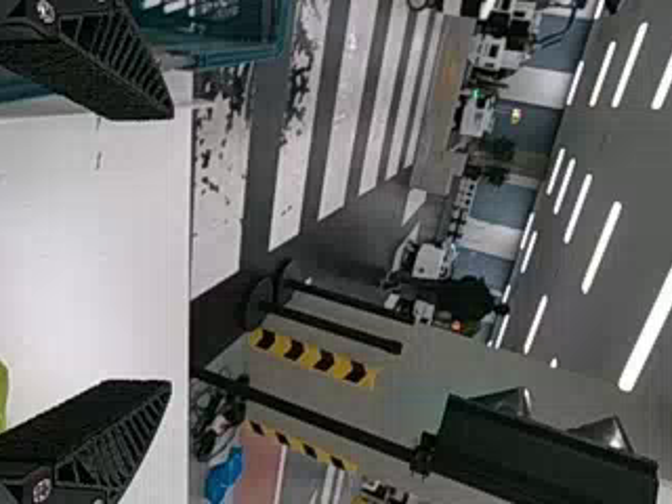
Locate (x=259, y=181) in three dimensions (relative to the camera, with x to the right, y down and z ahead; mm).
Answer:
(-393, -361, 2346)

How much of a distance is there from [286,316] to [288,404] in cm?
85.7

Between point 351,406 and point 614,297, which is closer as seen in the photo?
point 351,406

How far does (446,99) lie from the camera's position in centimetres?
679.2

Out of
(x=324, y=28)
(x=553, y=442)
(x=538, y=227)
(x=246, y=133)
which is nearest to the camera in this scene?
(x=553, y=442)

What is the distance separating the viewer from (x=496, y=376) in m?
2.729

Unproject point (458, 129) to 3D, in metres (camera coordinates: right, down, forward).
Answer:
(2.349, -2.353, 8.665)

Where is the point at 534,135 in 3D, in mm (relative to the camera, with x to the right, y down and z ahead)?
(5428, -3193, 12331)

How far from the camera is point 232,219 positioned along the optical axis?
7.182ft

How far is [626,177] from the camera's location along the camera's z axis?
5.546 meters

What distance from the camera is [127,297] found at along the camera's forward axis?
0.527m

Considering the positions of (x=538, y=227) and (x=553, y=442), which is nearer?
(x=553, y=442)

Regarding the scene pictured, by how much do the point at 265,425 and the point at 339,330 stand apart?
0.871 metres

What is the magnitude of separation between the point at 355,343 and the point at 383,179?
8.413 ft

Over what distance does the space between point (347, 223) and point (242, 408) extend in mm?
1905

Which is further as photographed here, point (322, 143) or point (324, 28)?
point (322, 143)

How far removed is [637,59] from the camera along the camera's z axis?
6638 millimetres

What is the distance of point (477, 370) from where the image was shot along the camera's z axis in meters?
2.759

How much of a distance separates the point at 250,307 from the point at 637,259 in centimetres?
398.0

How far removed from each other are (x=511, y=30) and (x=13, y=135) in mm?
9357

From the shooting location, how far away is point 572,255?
721.1 centimetres

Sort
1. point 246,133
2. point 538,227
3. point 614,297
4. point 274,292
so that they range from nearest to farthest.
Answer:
1. point 246,133
2. point 274,292
3. point 614,297
4. point 538,227

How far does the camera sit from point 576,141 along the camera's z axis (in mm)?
9614
